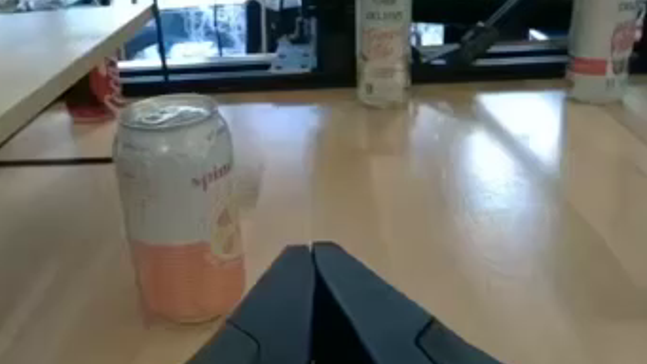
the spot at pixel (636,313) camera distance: 0.360 m.
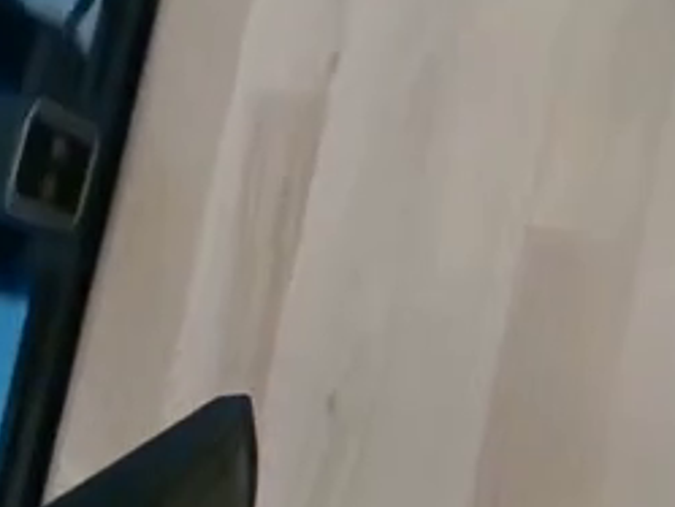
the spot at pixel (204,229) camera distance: 0.397 m.
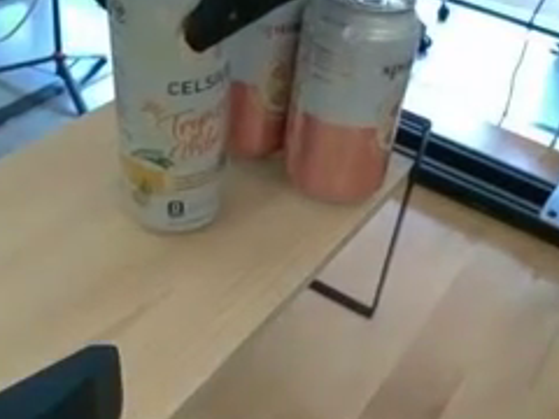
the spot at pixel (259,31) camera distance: 0.429 m.
